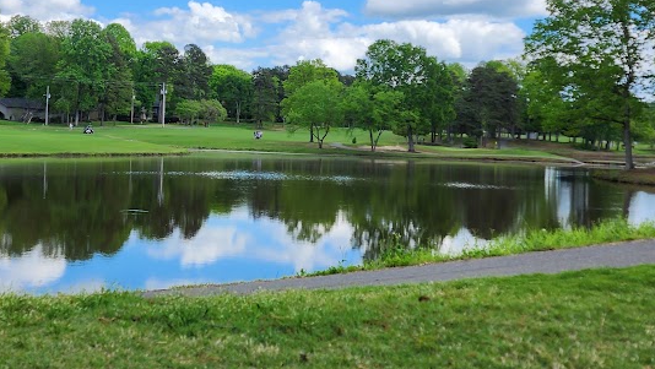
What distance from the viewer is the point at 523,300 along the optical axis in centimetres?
893

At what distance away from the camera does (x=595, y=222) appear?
2524 centimetres

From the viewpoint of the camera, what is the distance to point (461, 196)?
3355 cm

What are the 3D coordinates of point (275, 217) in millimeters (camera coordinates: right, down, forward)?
(-2018, 1211, 24423)

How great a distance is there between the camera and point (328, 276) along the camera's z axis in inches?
519

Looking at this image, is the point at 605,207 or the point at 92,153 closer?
the point at 605,207

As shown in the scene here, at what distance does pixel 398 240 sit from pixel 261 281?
25.5ft

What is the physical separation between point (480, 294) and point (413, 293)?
2.87ft

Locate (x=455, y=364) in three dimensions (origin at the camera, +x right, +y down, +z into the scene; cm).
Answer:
(119, 170, 660)

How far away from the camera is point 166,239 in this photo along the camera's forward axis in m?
19.2

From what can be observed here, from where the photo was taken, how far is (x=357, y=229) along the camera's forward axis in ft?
73.6

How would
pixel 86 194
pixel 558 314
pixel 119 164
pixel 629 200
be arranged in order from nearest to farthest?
pixel 558 314 → pixel 86 194 → pixel 629 200 → pixel 119 164

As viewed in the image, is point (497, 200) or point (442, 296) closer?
point (442, 296)

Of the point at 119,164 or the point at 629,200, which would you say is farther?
the point at 119,164

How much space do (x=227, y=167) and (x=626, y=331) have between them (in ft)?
139

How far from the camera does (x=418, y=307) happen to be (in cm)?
851

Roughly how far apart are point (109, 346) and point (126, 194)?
76.4ft

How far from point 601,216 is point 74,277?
21.1 m

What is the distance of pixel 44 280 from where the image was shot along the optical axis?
1370 centimetres

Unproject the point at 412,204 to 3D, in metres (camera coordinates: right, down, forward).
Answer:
(3.65, 0.80, 29.60)

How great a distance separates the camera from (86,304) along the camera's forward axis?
27.2ft

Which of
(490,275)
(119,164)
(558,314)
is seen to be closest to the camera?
(558,314)

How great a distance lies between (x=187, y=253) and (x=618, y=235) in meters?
10.8
